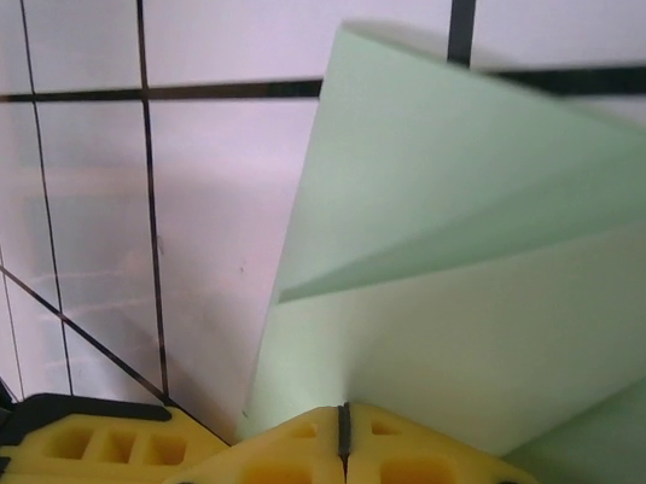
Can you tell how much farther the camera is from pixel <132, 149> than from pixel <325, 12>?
Approximately 6.2 cm.
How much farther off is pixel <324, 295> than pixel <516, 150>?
Approximately 3.2 cm.
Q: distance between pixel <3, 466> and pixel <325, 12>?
Approximately 12.3 cm.
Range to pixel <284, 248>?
Approximately 10.7 cm.
